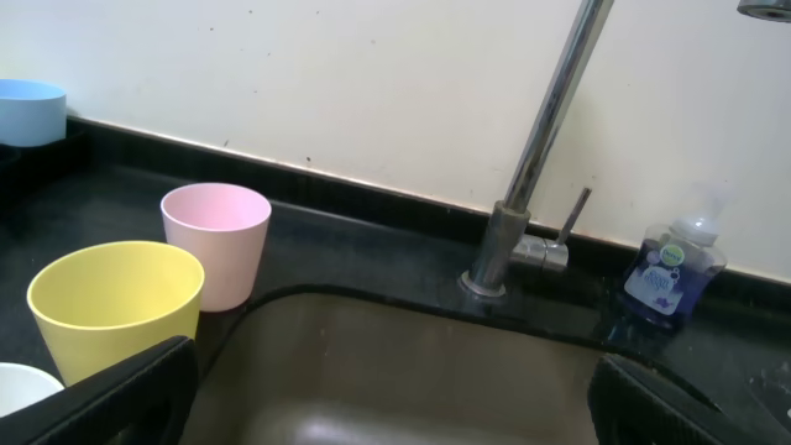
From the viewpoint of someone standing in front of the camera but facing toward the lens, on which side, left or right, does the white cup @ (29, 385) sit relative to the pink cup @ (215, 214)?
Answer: right
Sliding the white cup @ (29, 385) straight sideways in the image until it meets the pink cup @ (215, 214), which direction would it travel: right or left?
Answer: right
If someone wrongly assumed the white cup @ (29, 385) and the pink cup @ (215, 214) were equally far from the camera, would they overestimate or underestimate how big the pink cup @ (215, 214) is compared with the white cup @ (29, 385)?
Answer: underestimate
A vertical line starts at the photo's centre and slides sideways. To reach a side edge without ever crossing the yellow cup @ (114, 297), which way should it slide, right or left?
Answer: right
